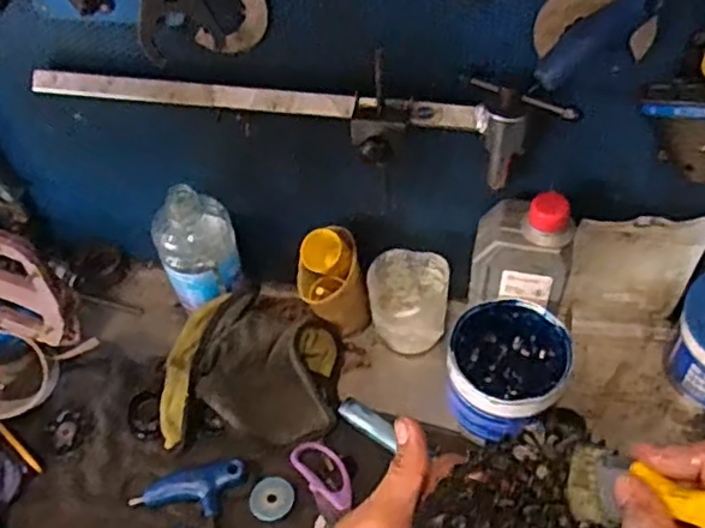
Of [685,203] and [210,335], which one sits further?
[210,335]

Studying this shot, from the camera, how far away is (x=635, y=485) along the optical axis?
0.383m

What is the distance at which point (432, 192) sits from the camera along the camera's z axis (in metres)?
0.631

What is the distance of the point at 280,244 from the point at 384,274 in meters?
0.110

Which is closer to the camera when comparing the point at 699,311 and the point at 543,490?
the point at 543,490

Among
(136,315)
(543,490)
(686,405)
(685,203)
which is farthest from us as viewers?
(136,315)

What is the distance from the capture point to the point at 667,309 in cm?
68.1

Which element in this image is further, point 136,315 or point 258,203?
point 136,315

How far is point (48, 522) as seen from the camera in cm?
62.5

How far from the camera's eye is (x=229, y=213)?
2.199 feet

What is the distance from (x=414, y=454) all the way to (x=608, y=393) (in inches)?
12.77

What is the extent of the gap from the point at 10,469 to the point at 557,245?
0.506 m

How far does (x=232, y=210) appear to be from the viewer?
0.669 m

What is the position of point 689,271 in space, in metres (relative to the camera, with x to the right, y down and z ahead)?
(0.300, 0.007, 0.641)

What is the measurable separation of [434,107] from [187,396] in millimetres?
337

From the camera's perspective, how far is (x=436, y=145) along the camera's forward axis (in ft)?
1.953

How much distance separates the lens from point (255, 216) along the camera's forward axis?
26.73 inches

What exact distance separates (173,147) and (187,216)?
0.065 metres

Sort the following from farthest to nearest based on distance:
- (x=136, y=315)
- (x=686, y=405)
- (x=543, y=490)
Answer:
(x=136, y=315), (x=686, y=405), (x=543, y=490)

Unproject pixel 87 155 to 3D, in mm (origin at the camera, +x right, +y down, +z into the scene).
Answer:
(-254, -104, 691)

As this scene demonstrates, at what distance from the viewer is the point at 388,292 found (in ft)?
2.264

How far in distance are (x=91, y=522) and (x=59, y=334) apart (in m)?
0.229

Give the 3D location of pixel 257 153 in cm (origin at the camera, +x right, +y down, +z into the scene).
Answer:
(-8.3, -9.7, 62.9)
